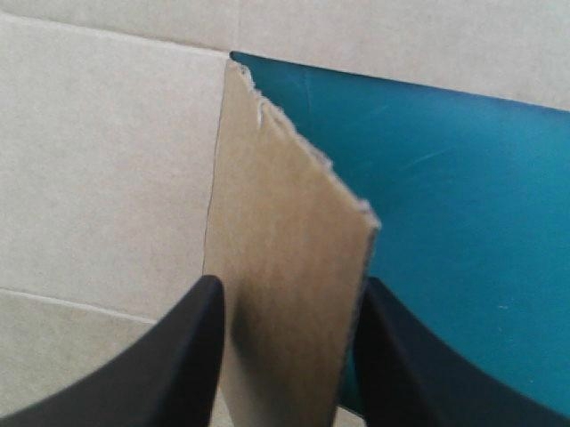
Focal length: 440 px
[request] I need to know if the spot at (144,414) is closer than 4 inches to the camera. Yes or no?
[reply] Yes.
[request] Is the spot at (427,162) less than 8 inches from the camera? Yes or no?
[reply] Yes.
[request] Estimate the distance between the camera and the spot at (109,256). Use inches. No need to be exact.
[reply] 7 inches.
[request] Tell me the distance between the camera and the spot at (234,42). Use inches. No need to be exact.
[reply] 5 inches.
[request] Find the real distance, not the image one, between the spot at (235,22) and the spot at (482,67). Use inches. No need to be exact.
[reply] 3 inches.
